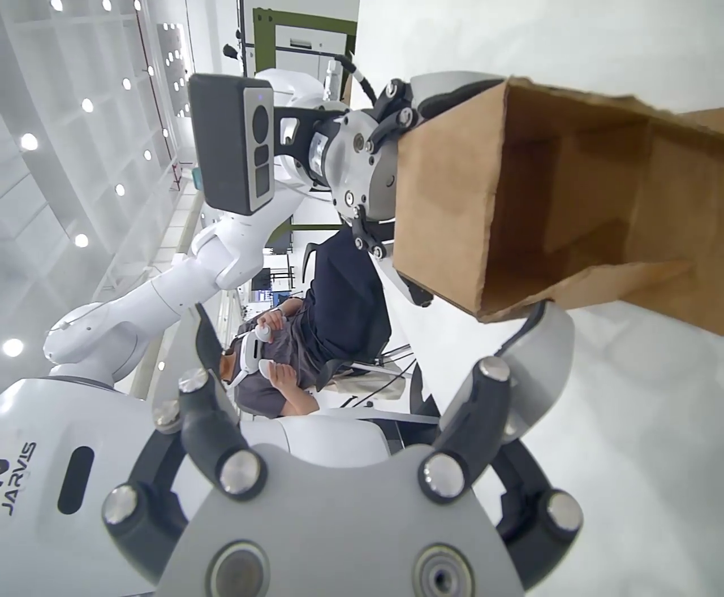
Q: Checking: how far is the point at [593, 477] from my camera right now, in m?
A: 0.134
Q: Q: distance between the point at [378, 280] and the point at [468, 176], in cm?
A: 67.0
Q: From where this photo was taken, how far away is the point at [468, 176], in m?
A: 0.097
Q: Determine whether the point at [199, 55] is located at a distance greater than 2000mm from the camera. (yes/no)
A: Yes.
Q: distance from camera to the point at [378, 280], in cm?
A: 76.6
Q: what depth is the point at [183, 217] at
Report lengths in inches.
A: 236.1
